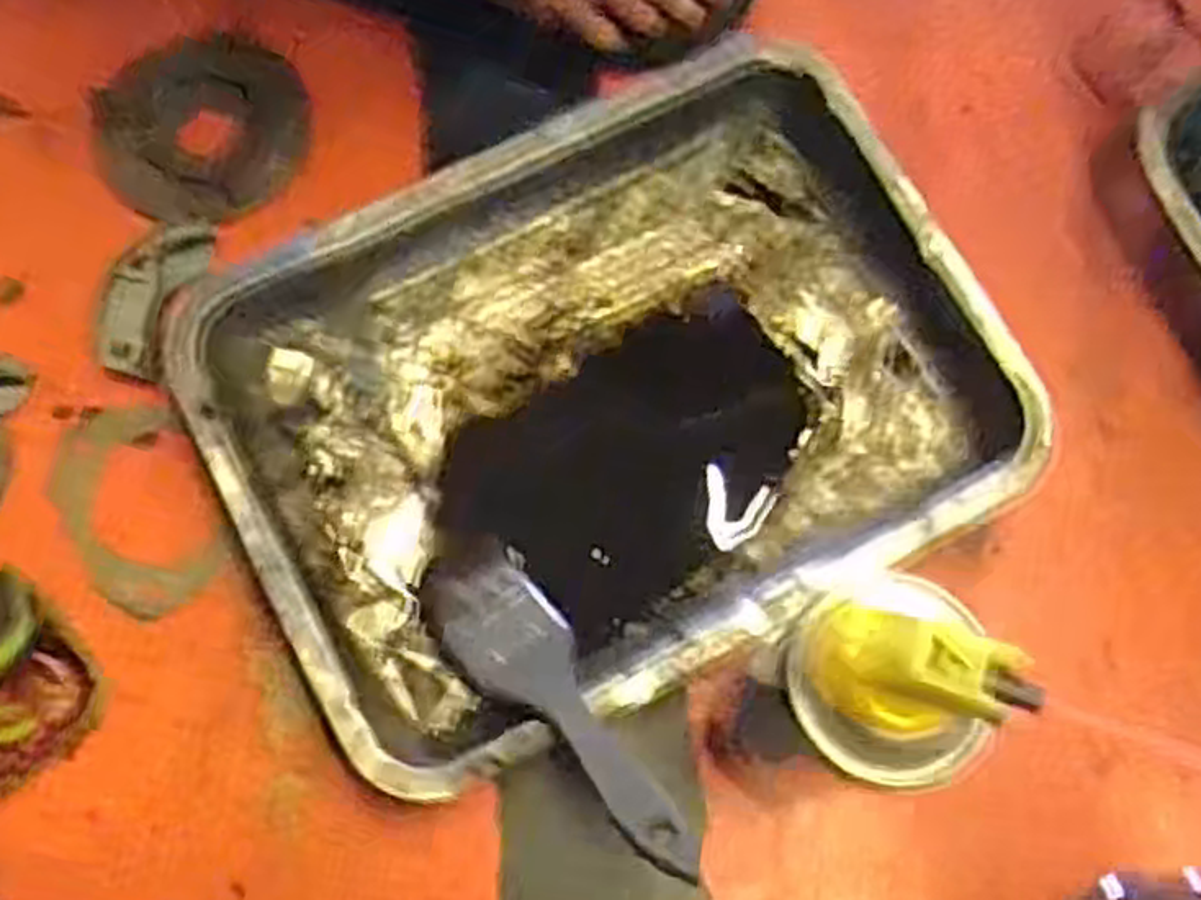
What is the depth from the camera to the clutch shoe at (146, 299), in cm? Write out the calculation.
Opposite edges: (182, 222), (113, 373)
Actual span across the view ≈ 8.0 cm
Apparent span = √((182 − 113)² + (373 − 222)²) = 166 px
Focal length ≈ 1220 px
Distance from the camera = focal length × actual span ÷ apparent span = 1220 × 8.0 ÷ 166 = 58.8 cm
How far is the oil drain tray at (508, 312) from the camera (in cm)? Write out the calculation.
Opposite edges: (252, 573), (948, 239)
Actual span across the view ≈ 35.9 cm
Apparent span = √((948 − 252)² + (573 − 239)²) = 772 px
Distance from the camera = focal length × actual span ÷ apparent span = 1220 × 35.9 ÷ 772 = 56.7 cm
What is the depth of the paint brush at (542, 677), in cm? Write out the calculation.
Opposite edges: (439, 553), (699, 886)
Actual span across the view ≈ 17.6 cm
Apparent span = √((699 − 439)² + (886 − 553)²) = 422 px
Distance from the camera = focal length × actual span ÷ apparent span = 1220 × 17.6 ÷ 422 = 50.9 cm
